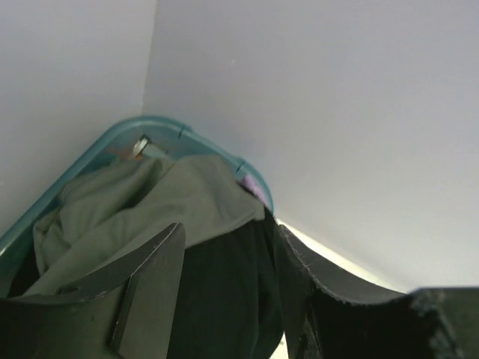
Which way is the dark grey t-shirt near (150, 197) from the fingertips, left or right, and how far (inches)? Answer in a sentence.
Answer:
It's 3.6 inches left.
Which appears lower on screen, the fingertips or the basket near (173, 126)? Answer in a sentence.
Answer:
The fingertips are lower in the image.
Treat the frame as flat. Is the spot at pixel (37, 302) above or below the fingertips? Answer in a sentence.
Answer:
In the frame, the spot at pixel (37, 302) is below the fingertips.
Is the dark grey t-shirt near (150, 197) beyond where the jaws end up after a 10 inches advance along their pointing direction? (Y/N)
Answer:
N
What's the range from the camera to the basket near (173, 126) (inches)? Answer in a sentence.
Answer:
That's 16.1 inches.
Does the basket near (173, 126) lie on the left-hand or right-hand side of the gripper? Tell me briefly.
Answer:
Left for the basket near (173, 126).
